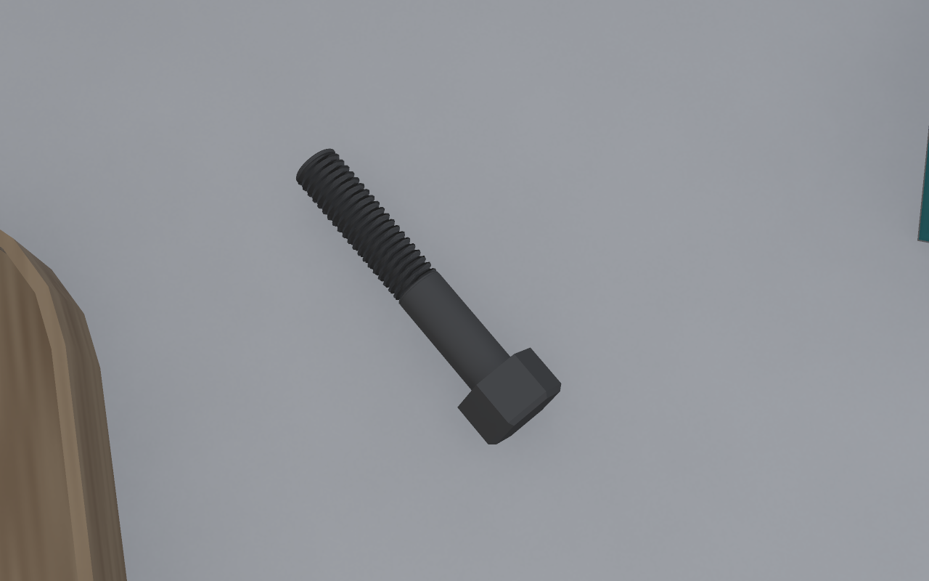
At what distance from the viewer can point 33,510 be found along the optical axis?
8.65 inches

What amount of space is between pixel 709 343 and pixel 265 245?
9.0 centimetres

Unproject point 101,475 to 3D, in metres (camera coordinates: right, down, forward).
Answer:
(-0.067, 0.034, 0.217)

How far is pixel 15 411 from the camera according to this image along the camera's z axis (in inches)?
8.84

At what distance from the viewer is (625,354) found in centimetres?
23.1

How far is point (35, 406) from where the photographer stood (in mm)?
225

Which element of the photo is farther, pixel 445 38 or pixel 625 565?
pixel 445 38

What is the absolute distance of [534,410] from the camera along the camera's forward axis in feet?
0.710

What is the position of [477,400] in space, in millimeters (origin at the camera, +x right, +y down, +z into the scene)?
(2, 20, 215)

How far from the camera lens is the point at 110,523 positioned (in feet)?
0.709

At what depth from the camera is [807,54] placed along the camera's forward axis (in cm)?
24.7

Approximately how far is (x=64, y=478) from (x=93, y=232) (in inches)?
1.96

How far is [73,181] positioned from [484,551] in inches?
4.38

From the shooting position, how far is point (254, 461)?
225 millimetres

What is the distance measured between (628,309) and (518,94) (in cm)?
5.1

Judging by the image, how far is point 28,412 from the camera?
22.4cm

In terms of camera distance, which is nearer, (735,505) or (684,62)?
(735,505)

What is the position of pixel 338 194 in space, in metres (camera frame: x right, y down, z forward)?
(-0.024, -0.019, 0.227)

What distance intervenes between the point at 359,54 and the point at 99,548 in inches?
4.39

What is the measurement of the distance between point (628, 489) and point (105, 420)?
0.101 m
